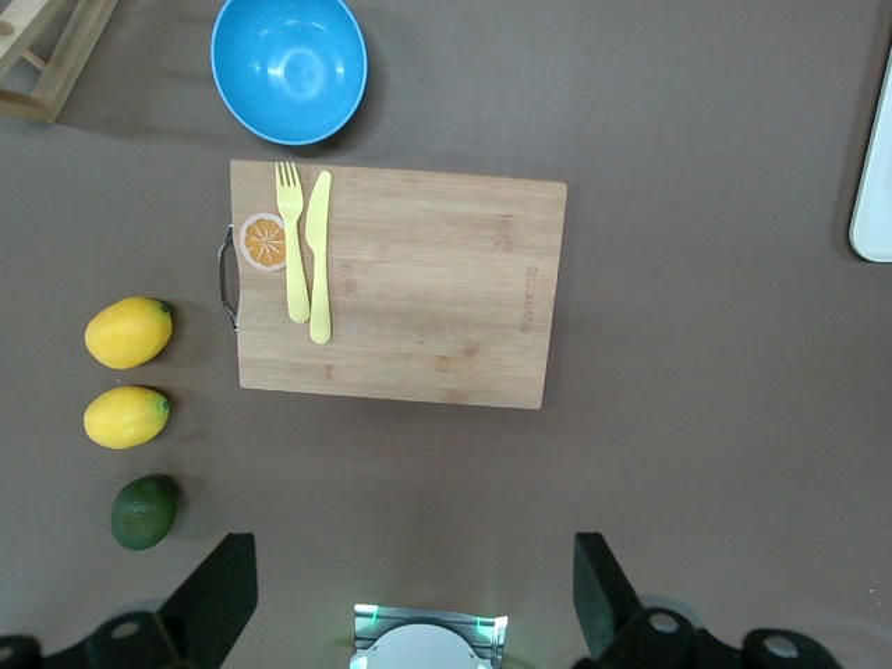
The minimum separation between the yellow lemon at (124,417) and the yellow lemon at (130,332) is 2.6 centimeters.
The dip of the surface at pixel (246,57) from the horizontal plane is 45°.
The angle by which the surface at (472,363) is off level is 2°.
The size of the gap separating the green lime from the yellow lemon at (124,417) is 5.1 centimeters.
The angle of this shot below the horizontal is 75°.
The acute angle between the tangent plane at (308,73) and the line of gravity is 88°.
